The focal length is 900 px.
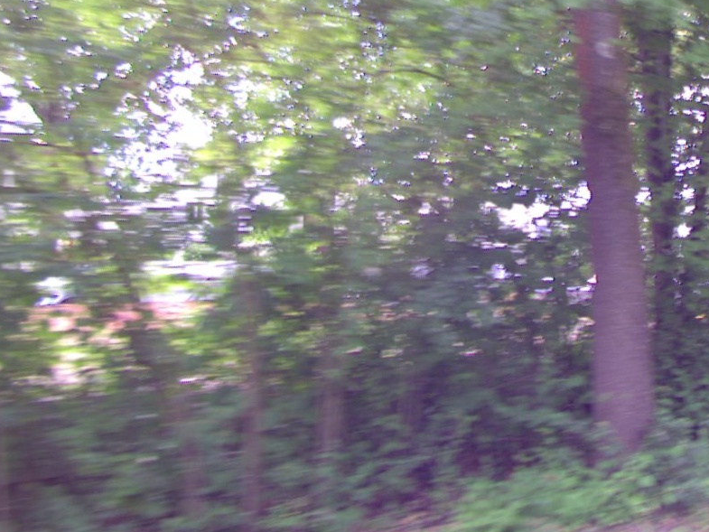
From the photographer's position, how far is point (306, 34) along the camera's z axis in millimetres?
5559

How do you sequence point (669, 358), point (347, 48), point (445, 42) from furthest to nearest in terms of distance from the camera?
point (669, 358), point (347, 48), point (445, 42)

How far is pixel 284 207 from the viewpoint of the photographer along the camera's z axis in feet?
18.1

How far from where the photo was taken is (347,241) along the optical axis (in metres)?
5.46

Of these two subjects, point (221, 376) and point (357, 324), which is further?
point (221, 376)

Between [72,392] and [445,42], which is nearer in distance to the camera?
[445,42]

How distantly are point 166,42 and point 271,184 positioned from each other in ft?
2.76

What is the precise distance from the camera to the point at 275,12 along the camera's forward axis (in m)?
3.91

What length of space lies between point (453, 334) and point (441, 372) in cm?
24

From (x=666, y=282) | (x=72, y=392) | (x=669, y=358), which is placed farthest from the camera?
(x=666, y=282)

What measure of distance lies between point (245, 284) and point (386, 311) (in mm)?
1057

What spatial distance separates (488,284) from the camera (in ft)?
18.2

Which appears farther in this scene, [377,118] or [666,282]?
[666,282]

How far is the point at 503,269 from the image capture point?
572cm

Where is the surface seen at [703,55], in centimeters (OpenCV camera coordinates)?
(203, -119, 497)

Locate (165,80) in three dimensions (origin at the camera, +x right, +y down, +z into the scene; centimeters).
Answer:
(-86, -84, 446)

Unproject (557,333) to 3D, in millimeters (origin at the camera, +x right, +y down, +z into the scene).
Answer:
(1268, 407, 5473)

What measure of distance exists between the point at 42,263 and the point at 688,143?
4.65 meters

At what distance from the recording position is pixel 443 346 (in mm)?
5194

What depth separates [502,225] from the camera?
5.79 metres

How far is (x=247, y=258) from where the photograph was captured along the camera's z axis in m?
4.67

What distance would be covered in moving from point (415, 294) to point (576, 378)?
4.08 ft

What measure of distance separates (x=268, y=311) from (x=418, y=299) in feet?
2.65
